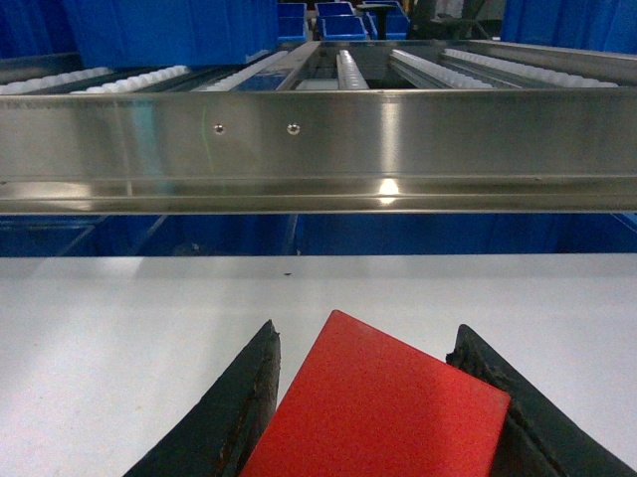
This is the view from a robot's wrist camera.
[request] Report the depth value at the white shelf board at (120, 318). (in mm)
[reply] 355 mm
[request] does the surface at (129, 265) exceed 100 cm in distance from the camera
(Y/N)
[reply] N
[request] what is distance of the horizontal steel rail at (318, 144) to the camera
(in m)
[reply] 0.31 m
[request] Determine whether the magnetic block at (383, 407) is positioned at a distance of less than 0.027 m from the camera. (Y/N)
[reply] N
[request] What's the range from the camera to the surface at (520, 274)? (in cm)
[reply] 39 cm
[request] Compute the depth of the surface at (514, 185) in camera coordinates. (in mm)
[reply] 325 mm
